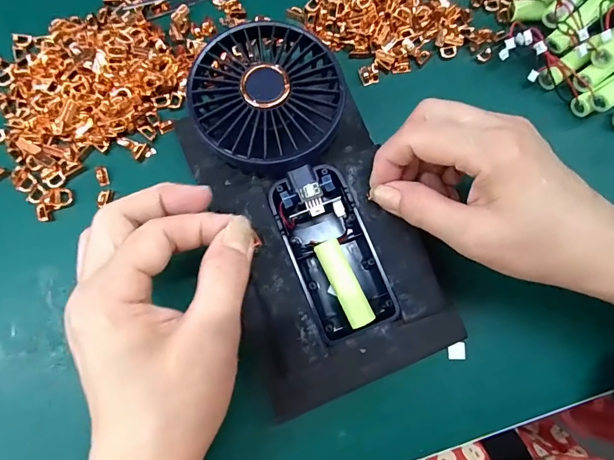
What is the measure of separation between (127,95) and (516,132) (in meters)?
0.24

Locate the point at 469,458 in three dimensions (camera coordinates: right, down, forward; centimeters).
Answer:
(11.1, 15.5, 28.1)

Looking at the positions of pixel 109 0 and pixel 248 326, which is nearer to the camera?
pixel 248 326

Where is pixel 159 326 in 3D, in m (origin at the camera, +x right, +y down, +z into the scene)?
(-0.060, 0.039, 0.174)

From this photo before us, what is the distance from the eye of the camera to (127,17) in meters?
0.29

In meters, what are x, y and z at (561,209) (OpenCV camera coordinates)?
(0.118, -0.009, 0.188)

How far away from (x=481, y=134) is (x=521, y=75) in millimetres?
137

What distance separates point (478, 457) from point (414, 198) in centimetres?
19.2

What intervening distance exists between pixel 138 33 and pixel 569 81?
30.0 cm

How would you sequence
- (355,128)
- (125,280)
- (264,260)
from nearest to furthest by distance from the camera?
(125,280)
(264,260)
(355,128)

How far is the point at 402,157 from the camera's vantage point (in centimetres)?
21.4

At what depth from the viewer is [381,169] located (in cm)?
22.5

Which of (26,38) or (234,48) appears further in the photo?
(26,38)

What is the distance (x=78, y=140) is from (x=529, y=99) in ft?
1.02

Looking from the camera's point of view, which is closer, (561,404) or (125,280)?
(125,280)

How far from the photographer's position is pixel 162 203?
212 mm

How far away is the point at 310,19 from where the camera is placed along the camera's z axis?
29.7 cm

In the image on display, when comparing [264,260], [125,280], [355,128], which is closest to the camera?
[125,280]

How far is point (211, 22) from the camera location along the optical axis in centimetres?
29.5

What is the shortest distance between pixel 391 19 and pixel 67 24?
22.6 cm

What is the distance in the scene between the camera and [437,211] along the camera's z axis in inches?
8.27

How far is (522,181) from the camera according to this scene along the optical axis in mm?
184

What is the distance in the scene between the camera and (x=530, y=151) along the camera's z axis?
18.7cm
